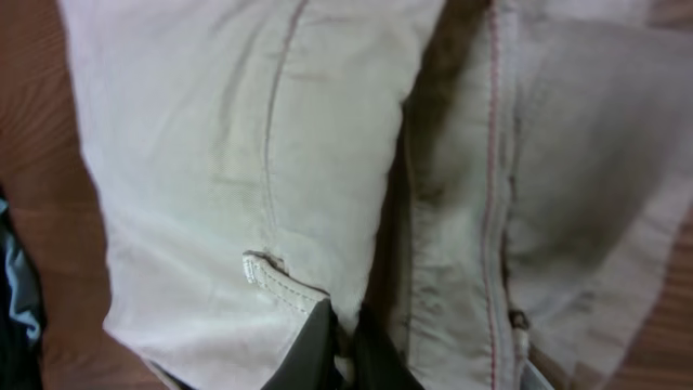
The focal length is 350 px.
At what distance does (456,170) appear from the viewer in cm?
16.0

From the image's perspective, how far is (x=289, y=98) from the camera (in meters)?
0.166

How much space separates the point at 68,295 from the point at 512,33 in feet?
1.500

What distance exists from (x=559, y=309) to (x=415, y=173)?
0.093 metres

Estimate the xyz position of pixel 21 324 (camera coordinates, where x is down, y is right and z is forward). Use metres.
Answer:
(0.151, -0.372, 0.402)

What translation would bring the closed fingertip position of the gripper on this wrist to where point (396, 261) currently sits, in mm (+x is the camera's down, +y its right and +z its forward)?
(-1, 27, 81)

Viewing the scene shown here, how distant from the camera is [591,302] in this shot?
161 mm

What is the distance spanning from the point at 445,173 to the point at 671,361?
123 mm

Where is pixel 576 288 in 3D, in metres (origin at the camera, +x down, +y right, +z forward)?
(0.044, 0.109, 0.162)

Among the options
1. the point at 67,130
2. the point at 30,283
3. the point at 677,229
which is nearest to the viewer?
the point at 677,229

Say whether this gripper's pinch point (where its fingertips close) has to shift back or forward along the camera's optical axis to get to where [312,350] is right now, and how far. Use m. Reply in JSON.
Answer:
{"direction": "back", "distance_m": 0.029}

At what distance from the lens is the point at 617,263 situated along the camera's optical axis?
15.5 cm

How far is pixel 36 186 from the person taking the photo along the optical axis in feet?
1.196

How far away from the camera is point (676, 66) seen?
131mm

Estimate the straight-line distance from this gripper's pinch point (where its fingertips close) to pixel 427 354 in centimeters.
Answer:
10.0

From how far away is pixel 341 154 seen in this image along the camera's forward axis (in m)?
0.159

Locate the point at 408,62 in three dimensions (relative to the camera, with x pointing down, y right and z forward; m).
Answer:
(-0.054, 0.027, 0.145)

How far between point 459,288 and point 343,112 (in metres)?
0.098

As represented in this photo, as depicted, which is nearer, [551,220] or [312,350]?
[312,350]

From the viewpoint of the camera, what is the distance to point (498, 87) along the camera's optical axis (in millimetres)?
147

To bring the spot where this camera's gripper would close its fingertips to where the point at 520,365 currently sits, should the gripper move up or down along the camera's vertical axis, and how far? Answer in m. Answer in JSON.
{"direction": "down", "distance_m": 0.046}

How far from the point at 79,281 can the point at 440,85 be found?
1.290 ft

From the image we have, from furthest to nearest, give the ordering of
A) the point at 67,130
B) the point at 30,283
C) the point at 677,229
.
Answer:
the point at 30,283
the point at 67,130
the point at 677,229

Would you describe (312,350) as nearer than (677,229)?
Yes

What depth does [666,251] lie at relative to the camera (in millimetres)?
145

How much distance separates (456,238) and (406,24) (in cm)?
9.6

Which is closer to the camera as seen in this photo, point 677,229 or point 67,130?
point 677,229
